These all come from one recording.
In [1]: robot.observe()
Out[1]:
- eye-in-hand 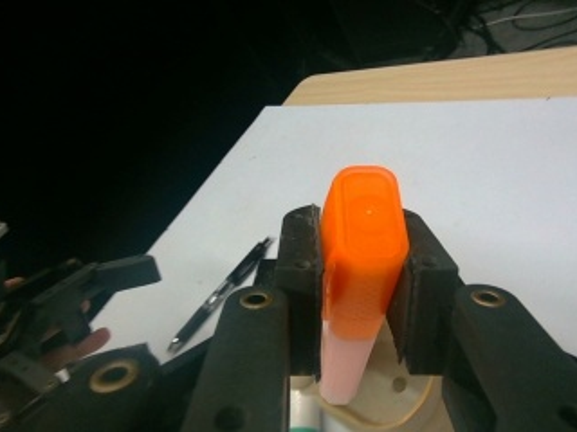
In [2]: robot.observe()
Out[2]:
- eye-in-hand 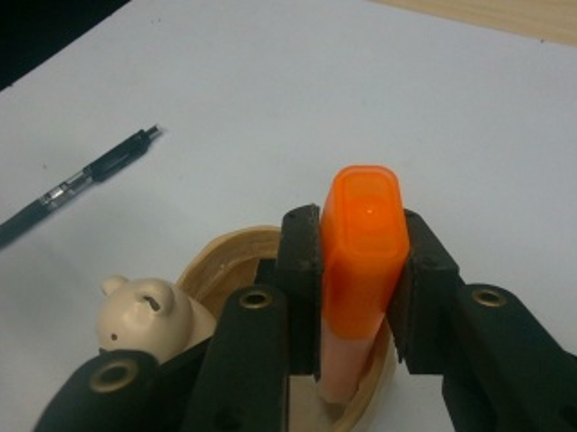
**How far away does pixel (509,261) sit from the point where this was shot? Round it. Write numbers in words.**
nineteen centimetres

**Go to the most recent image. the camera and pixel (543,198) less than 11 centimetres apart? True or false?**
false

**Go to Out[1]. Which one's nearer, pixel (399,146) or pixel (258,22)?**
pixel (399,146)

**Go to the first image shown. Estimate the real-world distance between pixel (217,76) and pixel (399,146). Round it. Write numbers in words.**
one hundred one centimetres

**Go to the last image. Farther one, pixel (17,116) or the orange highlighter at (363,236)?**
pixel (17,116)

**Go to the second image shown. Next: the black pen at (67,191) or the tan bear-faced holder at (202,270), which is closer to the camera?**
the tan bear-faced holder

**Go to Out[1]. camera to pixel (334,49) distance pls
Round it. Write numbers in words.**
one hundred forty-seven centimetres

